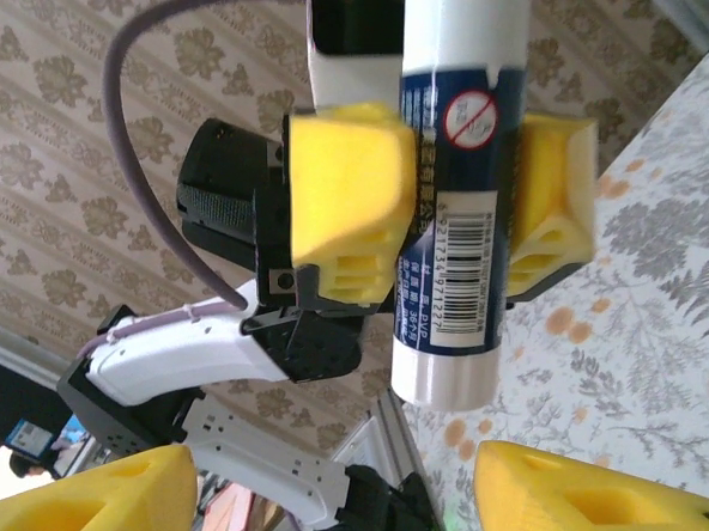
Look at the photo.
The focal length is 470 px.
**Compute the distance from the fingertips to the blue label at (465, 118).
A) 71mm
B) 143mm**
A

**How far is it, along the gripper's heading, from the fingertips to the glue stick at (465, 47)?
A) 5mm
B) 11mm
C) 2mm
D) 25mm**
D

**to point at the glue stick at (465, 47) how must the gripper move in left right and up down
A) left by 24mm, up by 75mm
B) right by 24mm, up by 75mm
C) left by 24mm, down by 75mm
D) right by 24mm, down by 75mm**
B

